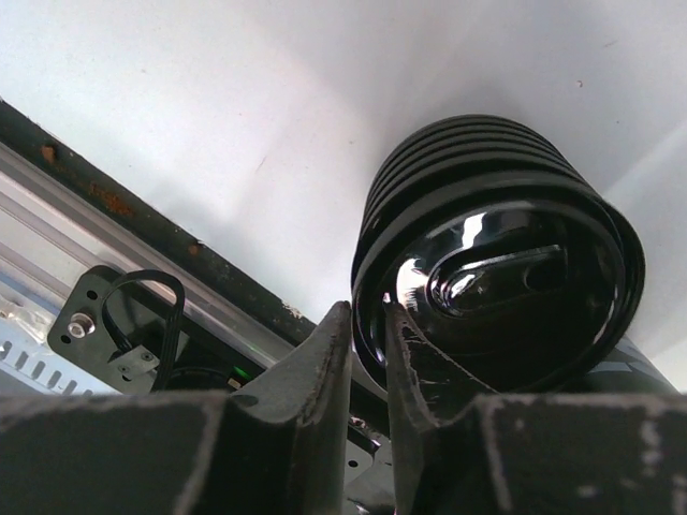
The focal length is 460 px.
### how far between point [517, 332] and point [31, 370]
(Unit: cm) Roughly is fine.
approx. 31 cm

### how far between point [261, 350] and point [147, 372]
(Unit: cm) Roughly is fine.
approx. 7 cm

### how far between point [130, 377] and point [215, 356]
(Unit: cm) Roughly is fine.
approx. 6 cm

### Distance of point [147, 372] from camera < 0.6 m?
yes

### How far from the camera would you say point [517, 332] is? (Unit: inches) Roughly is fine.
approx. 6 in

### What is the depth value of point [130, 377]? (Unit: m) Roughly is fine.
approx. 0.28 m

